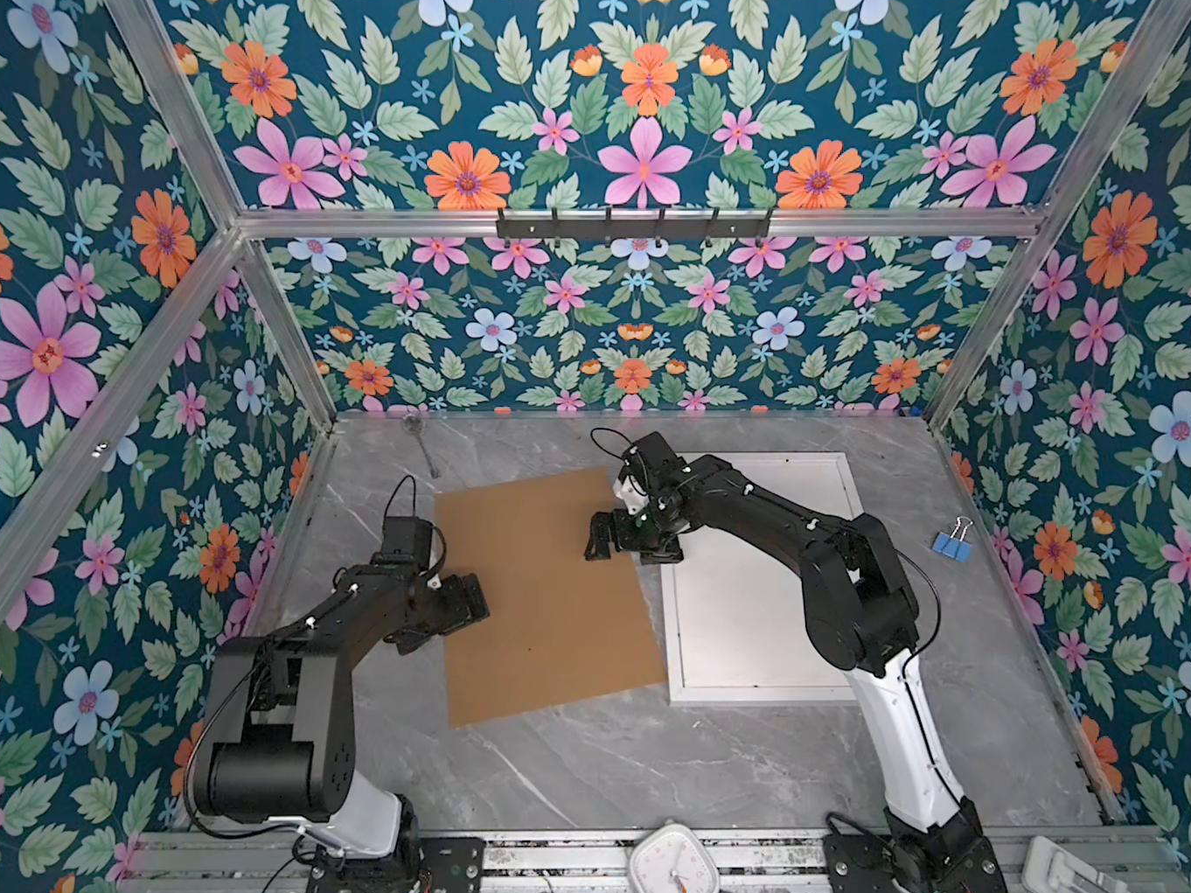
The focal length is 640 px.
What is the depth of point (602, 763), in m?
0.836
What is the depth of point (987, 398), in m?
1.120
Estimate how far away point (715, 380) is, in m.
1.202
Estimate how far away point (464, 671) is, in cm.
92.8
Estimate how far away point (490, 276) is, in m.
1.032
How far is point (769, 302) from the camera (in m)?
1.075
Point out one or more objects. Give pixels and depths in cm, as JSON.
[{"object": "white plastic holder", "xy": [1062, 879], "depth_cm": 72.4}]
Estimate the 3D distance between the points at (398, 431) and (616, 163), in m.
0.614
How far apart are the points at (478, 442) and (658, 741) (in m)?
0.615
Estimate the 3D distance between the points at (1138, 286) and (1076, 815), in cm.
66.5
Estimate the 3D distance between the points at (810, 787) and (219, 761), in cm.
67.8
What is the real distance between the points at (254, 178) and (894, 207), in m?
0.924
